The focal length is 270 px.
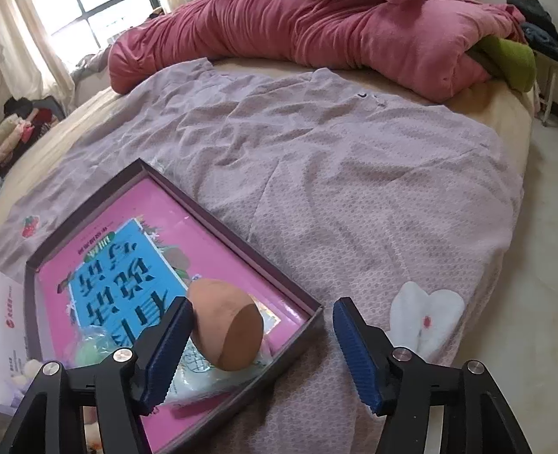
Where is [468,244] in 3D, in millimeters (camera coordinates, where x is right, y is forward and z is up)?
(154, 176, -14)

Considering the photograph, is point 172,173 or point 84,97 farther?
point 84,97

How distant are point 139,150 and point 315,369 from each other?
1.334 feet

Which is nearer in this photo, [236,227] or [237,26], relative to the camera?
[236,227]

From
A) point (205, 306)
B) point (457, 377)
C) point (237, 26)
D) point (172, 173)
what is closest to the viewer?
point (457, 377)

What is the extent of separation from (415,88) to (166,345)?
41.2 cm

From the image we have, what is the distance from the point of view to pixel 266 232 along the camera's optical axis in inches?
8.30

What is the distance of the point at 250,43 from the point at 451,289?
655 millimetres

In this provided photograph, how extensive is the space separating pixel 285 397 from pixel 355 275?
0.311ft

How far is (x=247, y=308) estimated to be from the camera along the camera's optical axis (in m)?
0.125

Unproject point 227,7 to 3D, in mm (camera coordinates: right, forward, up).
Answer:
(-124, 510, 574)

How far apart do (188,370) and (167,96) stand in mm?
578

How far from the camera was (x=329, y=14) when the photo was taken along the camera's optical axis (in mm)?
360

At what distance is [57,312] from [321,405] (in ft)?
0.923

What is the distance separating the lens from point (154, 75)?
56.1 centimetres

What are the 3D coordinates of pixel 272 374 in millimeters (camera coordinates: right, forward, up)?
(-3, 135, -84)

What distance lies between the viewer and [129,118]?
54.3 centimetres

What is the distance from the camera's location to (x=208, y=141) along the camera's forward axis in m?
0.328

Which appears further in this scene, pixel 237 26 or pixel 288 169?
pixel 237 26

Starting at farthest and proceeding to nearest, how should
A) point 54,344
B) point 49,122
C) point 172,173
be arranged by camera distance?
point 49,122 → point 172,173 → point 54,344

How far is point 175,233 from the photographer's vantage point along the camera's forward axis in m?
0.244

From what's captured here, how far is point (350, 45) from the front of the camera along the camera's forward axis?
34.7 centimetres

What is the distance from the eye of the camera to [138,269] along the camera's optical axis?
0.730ft
